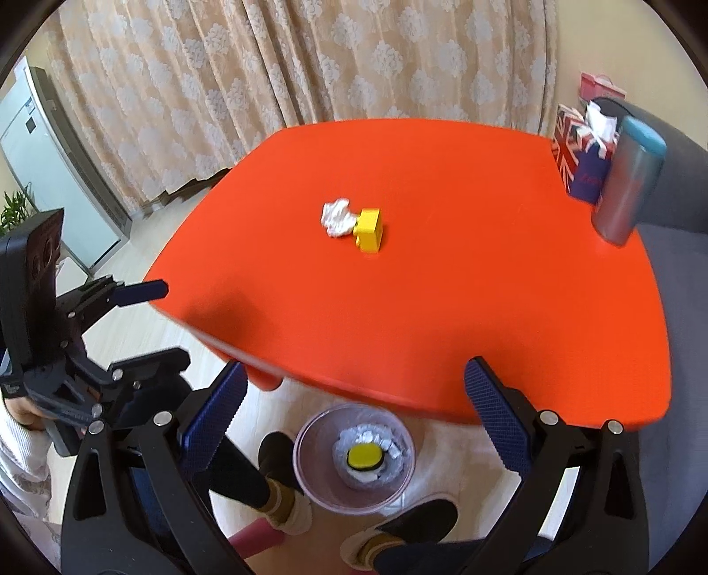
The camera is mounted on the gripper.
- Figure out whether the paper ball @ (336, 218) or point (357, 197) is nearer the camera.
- The paper ball @ (336, 218) is closest.
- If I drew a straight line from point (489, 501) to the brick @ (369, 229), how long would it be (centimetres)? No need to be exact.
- About 66 centimeters, straight-line.
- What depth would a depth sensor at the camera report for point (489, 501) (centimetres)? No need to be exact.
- Close to 43 centimeters.
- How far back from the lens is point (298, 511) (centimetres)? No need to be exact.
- About 44 centimeters from the camera.
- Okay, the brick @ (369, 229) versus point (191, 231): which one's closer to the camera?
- The brick @ (369, 229) is in front.
